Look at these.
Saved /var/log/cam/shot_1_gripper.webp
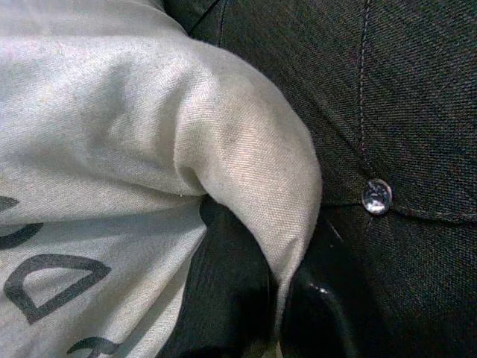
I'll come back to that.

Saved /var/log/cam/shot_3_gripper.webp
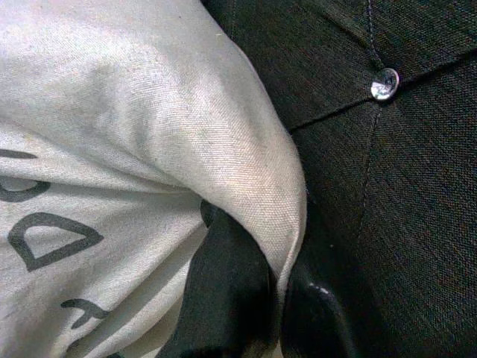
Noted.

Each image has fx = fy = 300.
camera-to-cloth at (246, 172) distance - 62 millimetres.
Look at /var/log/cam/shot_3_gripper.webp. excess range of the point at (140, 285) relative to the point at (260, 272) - 42 millimetres.
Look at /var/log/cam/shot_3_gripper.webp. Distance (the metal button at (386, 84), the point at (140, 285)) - 148 millimetres.
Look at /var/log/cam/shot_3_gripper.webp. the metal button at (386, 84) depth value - 157 millimetres.
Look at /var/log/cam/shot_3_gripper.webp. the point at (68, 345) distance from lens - 109 millimetres.
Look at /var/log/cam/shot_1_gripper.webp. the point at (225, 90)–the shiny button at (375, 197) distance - 79 millimetres.
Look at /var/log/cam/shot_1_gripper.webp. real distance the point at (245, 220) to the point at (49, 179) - 49 millimetres.
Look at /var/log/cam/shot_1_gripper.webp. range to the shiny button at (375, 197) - 115 millimetres.
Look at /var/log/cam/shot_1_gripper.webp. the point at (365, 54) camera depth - 106 millimetres.
